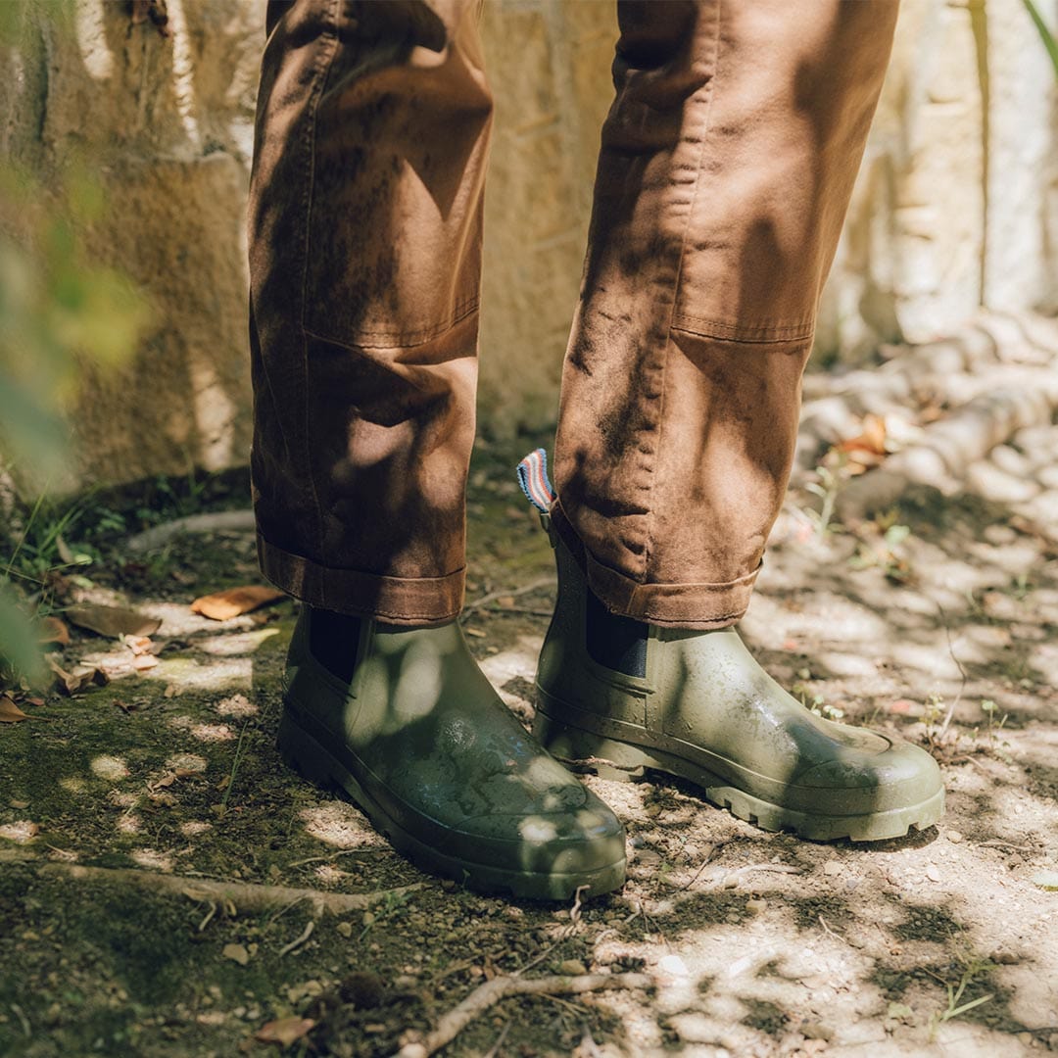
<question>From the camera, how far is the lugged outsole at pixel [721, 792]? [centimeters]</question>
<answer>120.2 cm.</answer>
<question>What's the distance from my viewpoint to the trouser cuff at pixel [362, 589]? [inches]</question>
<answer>43.6 in.</answer>
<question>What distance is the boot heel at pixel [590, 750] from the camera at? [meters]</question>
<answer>1.240 m.</answer>
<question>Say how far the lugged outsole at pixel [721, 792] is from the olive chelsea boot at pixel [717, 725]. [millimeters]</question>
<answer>48 mm.</answer>
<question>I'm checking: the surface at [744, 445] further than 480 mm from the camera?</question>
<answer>Yes.</answer>
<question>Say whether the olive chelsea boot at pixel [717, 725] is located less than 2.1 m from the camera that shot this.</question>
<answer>Yes.</answer>
